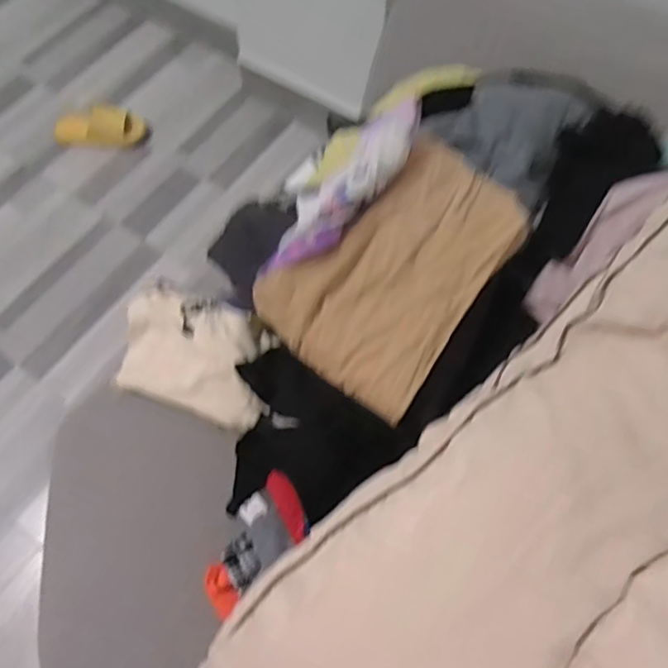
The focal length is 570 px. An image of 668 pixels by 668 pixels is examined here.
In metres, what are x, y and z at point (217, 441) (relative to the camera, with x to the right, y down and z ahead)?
(-0.143, 0.132, 0.706)

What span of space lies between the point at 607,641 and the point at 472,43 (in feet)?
3.25

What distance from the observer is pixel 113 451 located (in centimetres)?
72.7

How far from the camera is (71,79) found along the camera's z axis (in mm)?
1673

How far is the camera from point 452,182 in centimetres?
59.3

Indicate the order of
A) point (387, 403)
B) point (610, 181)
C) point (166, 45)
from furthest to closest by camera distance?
point (166, 45) → point (610, 181) → point (387, 403)

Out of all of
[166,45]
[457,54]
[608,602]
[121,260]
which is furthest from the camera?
[166,45]

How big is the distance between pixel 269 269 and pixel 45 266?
3.201 feet

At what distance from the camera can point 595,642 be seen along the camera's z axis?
343 mm

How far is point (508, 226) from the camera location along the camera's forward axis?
0.58 meters

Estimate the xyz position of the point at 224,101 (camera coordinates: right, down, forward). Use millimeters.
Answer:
(-309, -657, 1618)

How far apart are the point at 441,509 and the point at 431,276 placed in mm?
254

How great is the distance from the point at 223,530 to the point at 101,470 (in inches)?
6.96

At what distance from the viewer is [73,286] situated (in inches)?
49.52

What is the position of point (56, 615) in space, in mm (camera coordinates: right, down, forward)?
(-320, 324, 660)

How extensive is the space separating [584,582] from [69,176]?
1.47 metres

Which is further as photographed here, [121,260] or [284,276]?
[121,260]

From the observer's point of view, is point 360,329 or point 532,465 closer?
point 532,465

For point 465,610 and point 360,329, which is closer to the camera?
point 465,610

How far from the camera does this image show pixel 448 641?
36.0cm

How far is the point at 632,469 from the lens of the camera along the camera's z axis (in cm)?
40.0

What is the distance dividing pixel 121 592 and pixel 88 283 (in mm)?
778

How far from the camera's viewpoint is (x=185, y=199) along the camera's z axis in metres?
1.40
